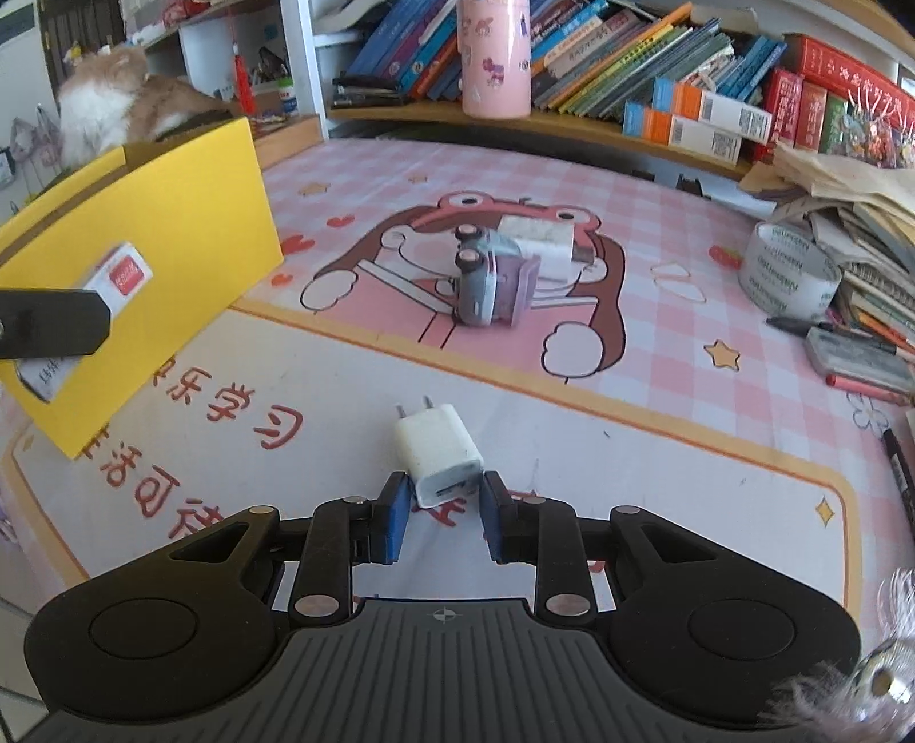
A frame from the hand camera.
> How far into the scene is the yellow box located at column 189, row 199, counting from the camera in meters? Format: JSON
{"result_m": 0.206}
> Estimate how far from the lens the white cube-shaped plug-in charger located at column 443, row 463 is. [meters] Format: JSON
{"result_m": 0.134}
> Looking at the white cube-shaped plug-in charger located at column 443, row 463, how wide is it in meters? Format: JSON
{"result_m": 0.024}
